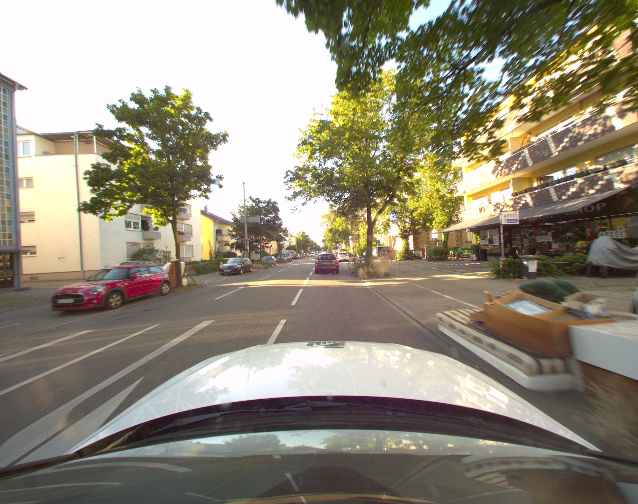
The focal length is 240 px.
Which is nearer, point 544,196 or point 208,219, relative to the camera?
point 544,196

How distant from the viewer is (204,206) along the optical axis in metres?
45.7

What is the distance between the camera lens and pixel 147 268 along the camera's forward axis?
999 cm

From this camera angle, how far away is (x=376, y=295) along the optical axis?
27.1ft

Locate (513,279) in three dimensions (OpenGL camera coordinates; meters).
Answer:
(7.41, -1.12, -9.29)

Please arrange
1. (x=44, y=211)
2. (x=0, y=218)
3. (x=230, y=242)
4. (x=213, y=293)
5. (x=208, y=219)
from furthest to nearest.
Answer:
1. (x=230, y=242)
2. (x=208, y=219)
3. (x=44, y=211)
4. (x=0, y=218)
5. (x=213, y=293)

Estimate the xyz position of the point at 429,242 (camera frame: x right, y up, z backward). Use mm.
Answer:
(15343, 1145, -34468)

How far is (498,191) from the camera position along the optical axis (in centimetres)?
1918

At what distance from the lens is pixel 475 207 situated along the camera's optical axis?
22215 millimetres

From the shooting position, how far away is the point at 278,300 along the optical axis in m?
7.68

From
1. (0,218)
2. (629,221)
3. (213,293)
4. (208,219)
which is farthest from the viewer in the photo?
(208,219)

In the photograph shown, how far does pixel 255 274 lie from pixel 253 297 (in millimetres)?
12280

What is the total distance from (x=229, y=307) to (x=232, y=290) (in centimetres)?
411

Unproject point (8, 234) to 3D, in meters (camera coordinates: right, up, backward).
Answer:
(-18.01, 0.92, -13.65)

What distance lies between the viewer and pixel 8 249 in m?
13.6

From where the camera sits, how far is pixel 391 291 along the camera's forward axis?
8744 mm

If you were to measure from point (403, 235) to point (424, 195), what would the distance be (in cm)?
1006

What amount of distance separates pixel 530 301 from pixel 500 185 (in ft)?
66.3

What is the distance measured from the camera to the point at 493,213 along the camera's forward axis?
58.5ft

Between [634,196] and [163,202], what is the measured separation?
69.4 ft

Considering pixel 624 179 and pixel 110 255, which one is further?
pixel 110 255

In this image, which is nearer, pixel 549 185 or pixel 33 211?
pixel 549 185

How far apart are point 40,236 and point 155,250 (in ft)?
25.9
